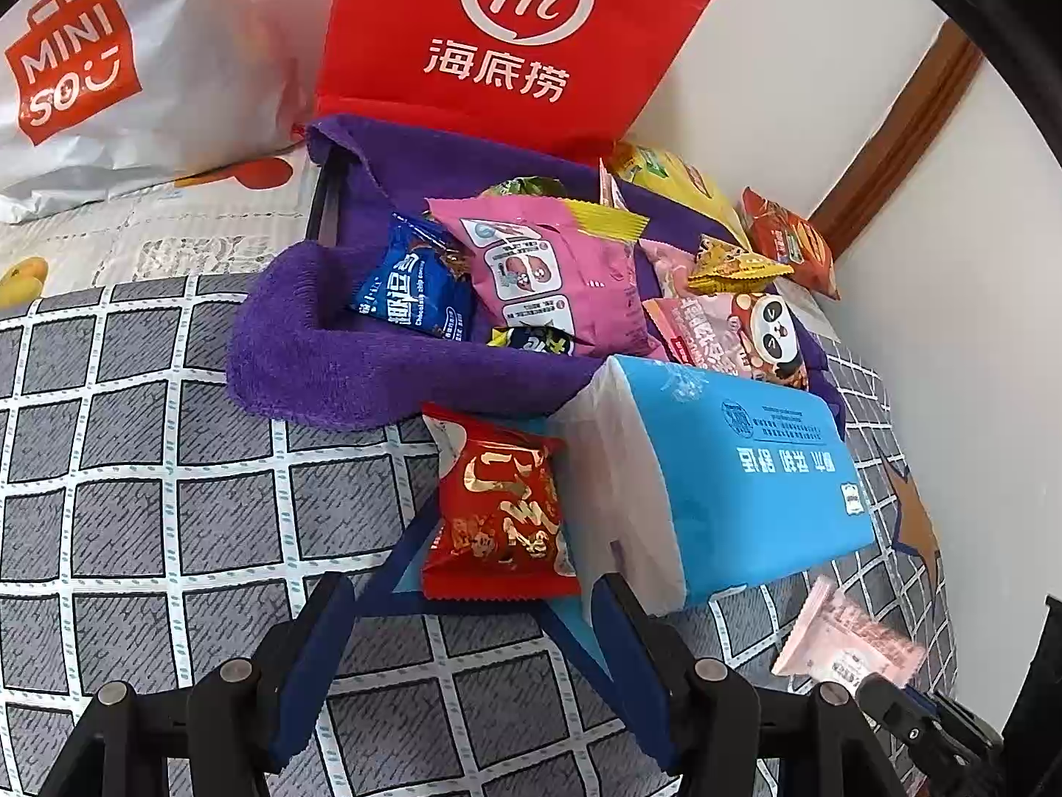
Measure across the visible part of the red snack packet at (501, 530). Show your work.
Real size ≈ 5.9 cm
Opposite edges: (500, 601), (504, 428)
Size in pixels = √((504 − 500)² + (601 − 428)²) = 173 px
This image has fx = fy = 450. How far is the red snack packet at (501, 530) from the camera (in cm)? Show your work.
Distance = focal length × real size / size in pixels = 450 × 5.9 / 173 = 15.3 cm
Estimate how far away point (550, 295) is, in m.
0.15
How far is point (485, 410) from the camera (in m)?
0.17
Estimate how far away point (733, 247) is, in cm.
24.5
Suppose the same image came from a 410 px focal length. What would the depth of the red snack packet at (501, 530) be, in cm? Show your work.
Distance = focal length × real size / size in pixels = 410 × 5.9 / 173 = 14.0 cm
